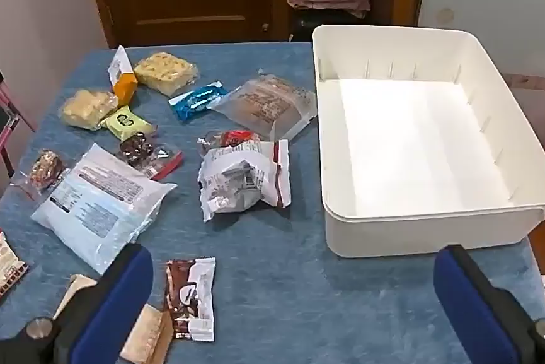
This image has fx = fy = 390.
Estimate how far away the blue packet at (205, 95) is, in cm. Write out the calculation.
True size ~ 7.8 cm
Endpoints: (174, 112), (223, 87)
Apparent size = sqrt((223 - 174)**2 + (112 - 87)**2) = 55 px
Distance from the camera = focal length * true size / apparent size = 390 * 7.8 / 55 = 55.3 cm
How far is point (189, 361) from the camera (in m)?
0.293
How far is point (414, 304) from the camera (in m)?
0.331
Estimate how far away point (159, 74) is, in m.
0.547
